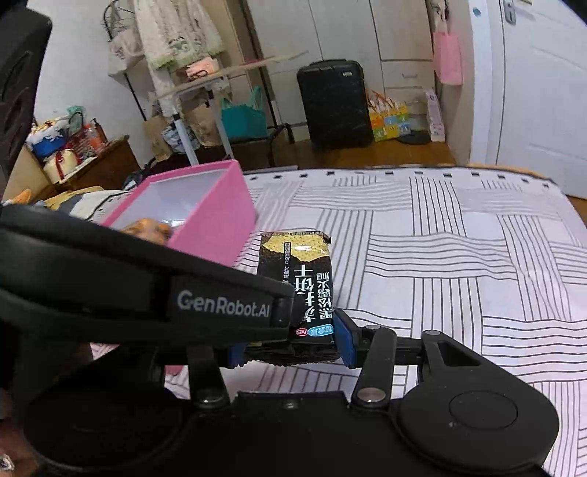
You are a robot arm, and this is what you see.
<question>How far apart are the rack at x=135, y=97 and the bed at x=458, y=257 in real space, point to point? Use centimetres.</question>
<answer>About 212.8cm apart.</answer>
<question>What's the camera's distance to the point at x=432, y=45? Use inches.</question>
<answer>The point at x=432, y=45 sits about 43.5in away.</answer>
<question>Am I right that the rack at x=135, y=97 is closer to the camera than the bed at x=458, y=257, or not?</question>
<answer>no</answer>
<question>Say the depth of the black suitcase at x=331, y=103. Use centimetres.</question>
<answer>About 132.6cm from the camera.</answer>
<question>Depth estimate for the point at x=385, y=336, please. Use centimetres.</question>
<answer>I'd estimate 9.1cm.</answer>
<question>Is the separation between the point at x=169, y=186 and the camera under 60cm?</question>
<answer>yes</answer>
